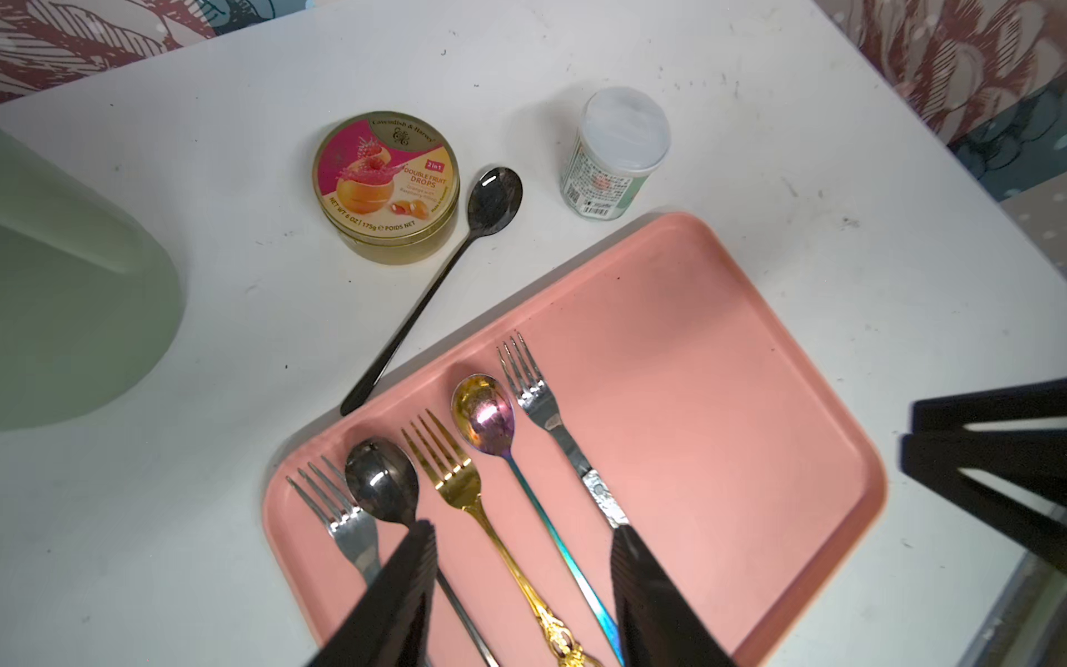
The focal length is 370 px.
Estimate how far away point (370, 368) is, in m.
0.261
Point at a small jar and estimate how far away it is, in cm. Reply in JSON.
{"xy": [624, 130], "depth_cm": 26.3}
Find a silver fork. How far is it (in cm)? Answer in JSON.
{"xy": [531, 390], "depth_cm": 27.1}
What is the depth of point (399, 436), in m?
0.248
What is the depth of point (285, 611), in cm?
21.7
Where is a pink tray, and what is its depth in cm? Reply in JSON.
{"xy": [746, 480], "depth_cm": 28.0}
